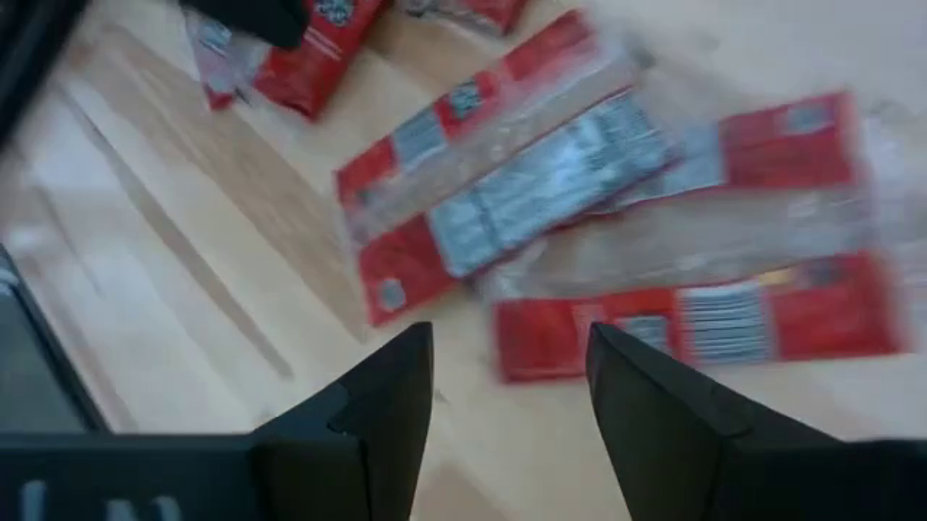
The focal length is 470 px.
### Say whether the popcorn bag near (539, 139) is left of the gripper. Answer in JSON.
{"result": false}

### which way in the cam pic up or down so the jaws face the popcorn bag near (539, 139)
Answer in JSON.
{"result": "up"}

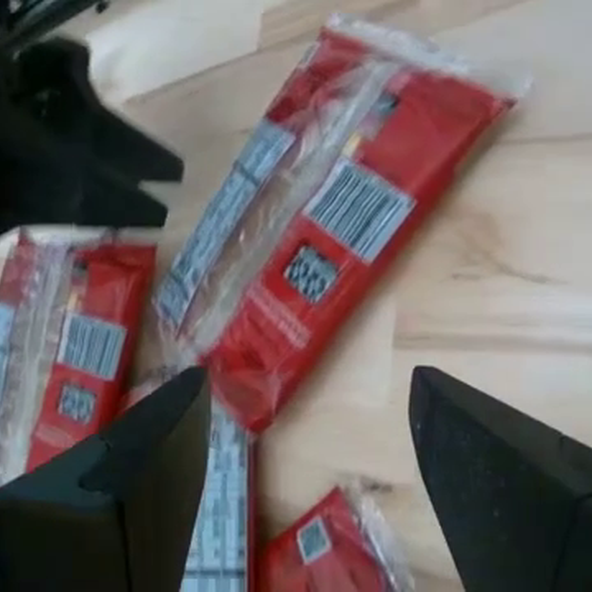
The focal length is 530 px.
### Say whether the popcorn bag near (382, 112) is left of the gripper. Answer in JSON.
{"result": false}

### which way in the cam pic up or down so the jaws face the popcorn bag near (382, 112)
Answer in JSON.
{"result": "up"}

